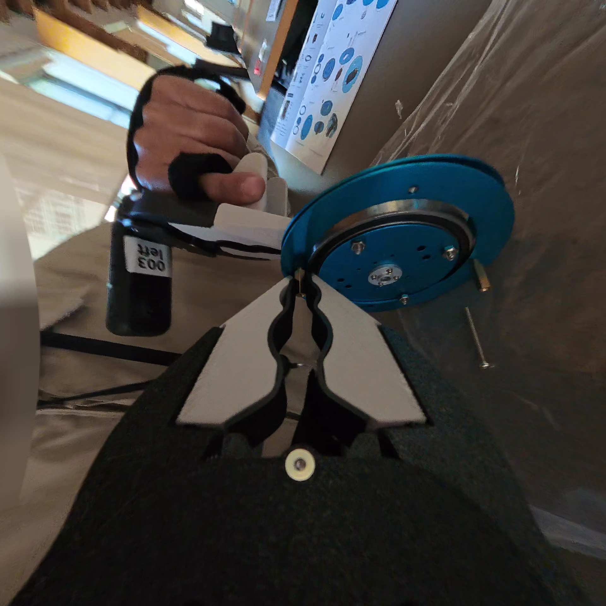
Query: From where the camera sits, does the point at x=42, y=460 lie nearer than the printed parts sheet at x=328, y=82? Return JSON.
Result: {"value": true}
Query: I'd like the distance from the camera to the point at x=170, y=273. Give it in cm. Return JSON.
Result: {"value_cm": 23.0}
Query: Work out how far the point at x=362, y=447 is from the camera's viewpoint. Give it in cm. Return JSON.
Result: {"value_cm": 5.8}
Query: Find the depth of the point at x=151, y=576. Give it in cm. Return JSON.
Result: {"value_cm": 3.9}
Query: So is the point at x=33, y=96 further from the camera than 500 centimetres, would you say? Return JSON.
Result: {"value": false}
Query: The point at x=39, y=65: less than 700 centimetres from camera? Return JSON.
Result: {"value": true}
Query: please estimate depth for the point at x=443, y=139
Give it in cm. Return JSON.
Result: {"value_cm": 19.6}
